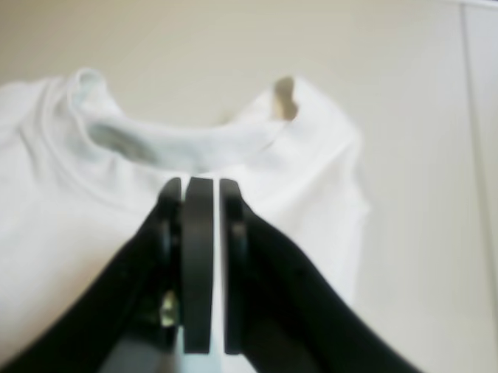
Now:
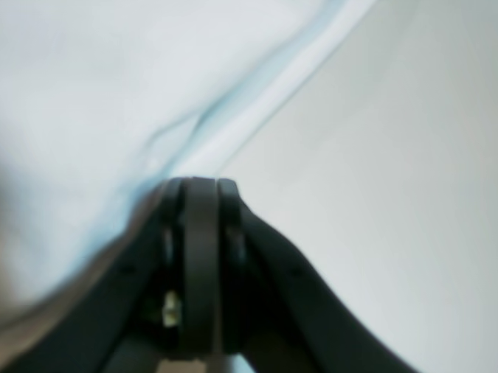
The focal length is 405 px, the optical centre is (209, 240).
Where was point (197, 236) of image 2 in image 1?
moved
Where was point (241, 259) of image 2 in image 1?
on the gripper
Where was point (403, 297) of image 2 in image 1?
out of view
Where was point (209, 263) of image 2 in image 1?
moved
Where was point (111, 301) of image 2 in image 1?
on the gripper
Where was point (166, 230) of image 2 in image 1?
on the gripper
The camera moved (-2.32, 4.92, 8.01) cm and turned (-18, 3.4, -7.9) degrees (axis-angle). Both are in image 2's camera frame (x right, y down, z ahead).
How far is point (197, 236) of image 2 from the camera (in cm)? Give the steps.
In image 1: it moved, so can't triangulate
Estimated depth ~ 9.1 cm
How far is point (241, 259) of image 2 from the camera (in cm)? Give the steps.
In image 1: it moves with the camera, so can't triangulate
Estimated depth ~ 9.0 cm
